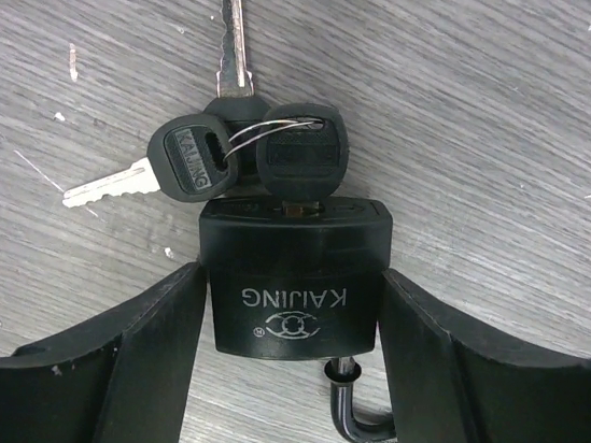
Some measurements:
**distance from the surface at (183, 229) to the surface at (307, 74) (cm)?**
6.6 cm

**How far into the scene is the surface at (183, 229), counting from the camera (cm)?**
14.7 cm

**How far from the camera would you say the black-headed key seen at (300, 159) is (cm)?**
11.9 cm

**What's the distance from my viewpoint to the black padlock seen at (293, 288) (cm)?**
12.2 cm

